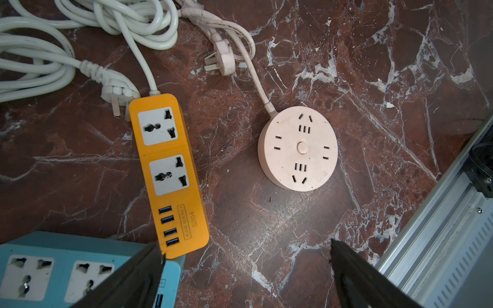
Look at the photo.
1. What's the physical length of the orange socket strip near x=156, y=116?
~15.8 cm
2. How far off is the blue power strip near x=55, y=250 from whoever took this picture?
~15.5 cm
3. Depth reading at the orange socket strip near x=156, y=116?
~18.2 cm
